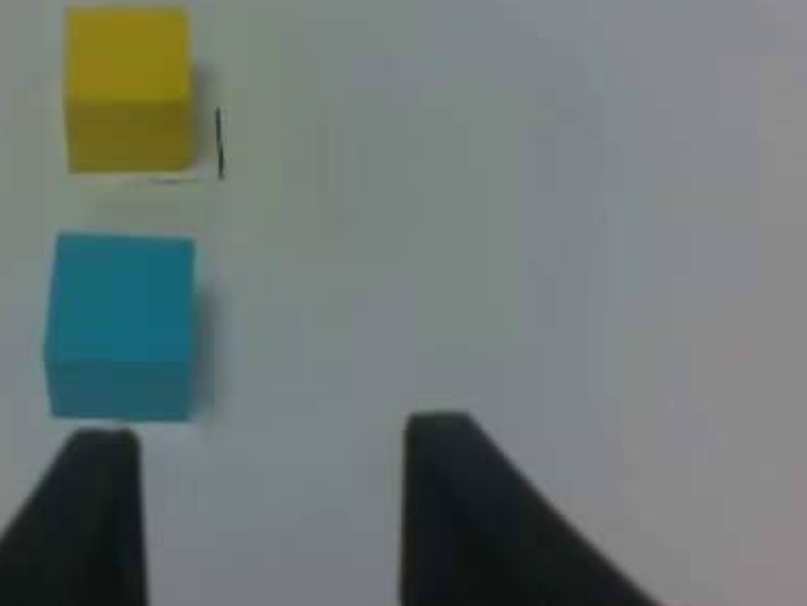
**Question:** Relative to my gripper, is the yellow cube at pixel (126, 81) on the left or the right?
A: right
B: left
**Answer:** B

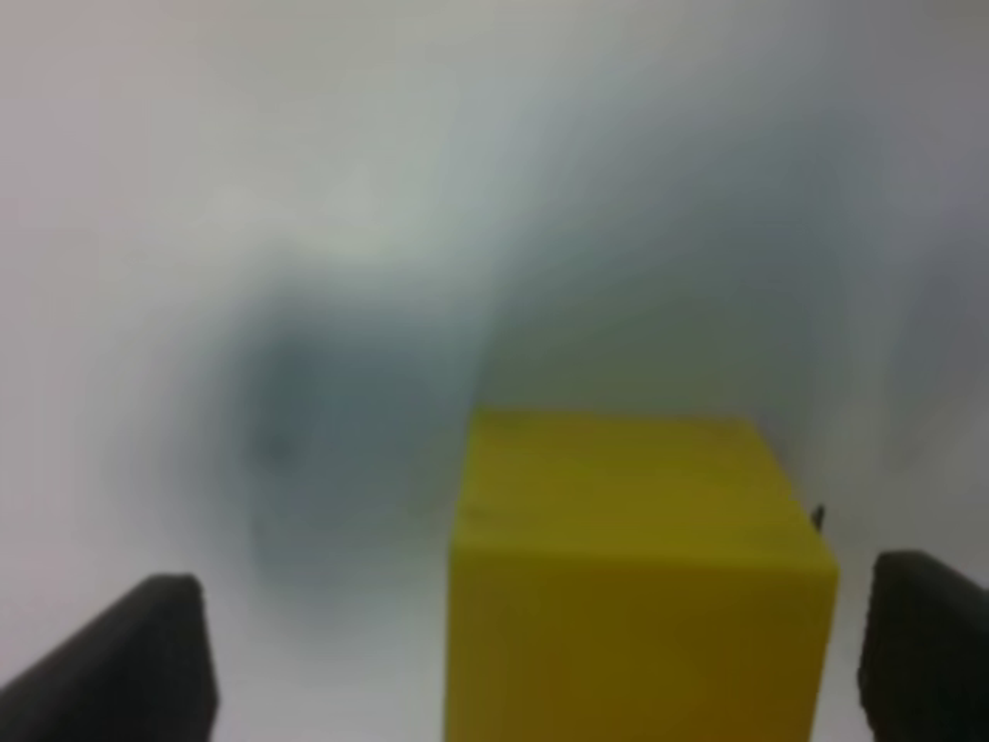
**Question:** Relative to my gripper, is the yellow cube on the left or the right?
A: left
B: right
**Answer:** B

